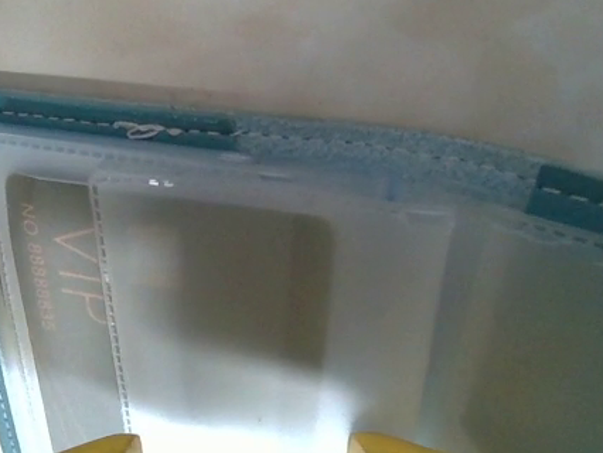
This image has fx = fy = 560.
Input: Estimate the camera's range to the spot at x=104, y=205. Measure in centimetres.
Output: 8.8 centimetres or so.
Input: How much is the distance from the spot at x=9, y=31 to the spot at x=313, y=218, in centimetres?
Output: It's about 5.8 centimetres.
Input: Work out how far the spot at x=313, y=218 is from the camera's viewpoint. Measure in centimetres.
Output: Estimated at 8.2 centimetres.
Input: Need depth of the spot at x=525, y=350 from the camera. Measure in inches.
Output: The camera is 3.4 inches from the spot at x=525, y=350.
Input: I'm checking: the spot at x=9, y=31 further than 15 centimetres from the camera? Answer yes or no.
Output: No.
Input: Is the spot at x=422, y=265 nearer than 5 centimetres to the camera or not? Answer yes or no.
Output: No.
